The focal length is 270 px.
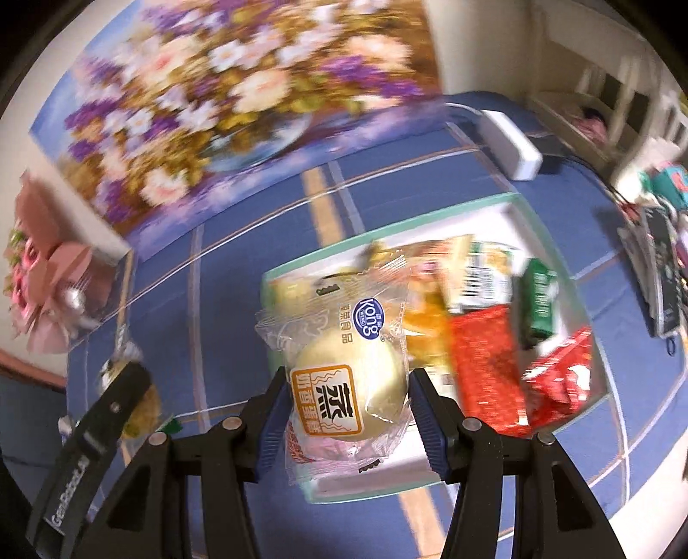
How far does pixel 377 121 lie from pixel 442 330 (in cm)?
30.2

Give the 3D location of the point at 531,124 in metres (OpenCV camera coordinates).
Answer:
(0.319, -0.310, 0.297)

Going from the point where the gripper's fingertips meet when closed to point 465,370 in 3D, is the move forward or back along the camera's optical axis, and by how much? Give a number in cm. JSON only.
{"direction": "forward", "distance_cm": 7.4}

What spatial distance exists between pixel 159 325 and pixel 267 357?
8.55 inches

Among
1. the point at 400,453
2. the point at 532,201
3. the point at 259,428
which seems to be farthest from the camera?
the point at 532,201

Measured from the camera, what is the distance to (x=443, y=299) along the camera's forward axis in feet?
0.673

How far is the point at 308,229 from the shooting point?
0.315 meters

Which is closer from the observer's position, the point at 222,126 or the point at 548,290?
the point at 548,290

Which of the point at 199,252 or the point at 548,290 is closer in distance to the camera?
the point at 548,290

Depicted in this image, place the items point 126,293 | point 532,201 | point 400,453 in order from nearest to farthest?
point 400,453 < point 532,201 < point 126,293

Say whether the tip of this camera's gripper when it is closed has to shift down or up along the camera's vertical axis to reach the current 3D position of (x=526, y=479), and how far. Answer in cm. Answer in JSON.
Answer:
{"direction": "down", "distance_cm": 1.8}

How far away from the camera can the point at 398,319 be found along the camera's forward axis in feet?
0.374

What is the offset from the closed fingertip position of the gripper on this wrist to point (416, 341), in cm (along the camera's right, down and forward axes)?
(5.2, -0.7, 6.8)

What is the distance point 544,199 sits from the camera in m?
0.251

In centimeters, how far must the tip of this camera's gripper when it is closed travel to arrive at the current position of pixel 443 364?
11.1

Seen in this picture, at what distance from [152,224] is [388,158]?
399 millimetres

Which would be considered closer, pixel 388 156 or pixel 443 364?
pixel 443 364

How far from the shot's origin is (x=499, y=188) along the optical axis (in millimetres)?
271

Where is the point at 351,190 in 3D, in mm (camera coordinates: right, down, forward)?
(4, -146, 321)

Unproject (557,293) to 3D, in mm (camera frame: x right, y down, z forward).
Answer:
(214, -10, 209)

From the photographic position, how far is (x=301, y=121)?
0.291m

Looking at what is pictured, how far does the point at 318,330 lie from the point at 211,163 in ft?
1.122

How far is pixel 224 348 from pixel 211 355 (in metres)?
0.023

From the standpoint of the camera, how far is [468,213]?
252 mm

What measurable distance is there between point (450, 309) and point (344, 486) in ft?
0.610

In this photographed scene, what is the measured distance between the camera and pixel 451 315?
0.213 m

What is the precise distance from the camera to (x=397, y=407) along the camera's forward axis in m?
0.107
